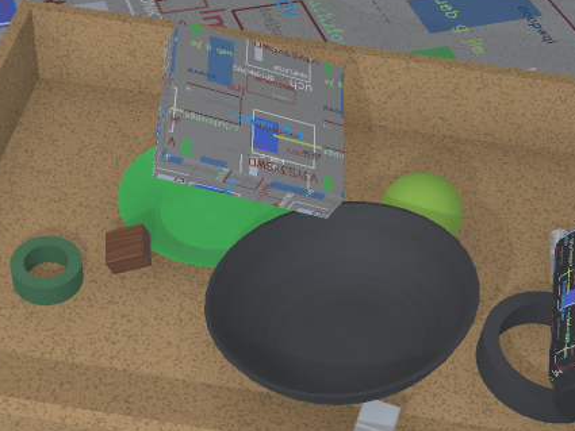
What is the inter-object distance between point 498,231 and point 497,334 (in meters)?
0.13

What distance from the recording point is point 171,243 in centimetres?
78.4

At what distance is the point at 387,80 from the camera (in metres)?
0.88

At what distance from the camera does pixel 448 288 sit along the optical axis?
721mm

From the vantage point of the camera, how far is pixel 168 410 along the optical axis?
27.25 inches

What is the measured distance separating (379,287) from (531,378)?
0.12 metres

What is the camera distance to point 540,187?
2.877ft

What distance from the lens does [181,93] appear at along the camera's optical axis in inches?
28.53

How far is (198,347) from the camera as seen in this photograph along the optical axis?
73.0 cm

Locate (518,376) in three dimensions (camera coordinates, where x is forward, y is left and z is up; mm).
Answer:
(707, -157, -109)

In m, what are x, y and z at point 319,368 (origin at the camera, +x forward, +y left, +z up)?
(0.713, -0.022, -0.105)

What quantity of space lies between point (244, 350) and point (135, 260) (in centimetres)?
10.7

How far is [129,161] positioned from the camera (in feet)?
2.81
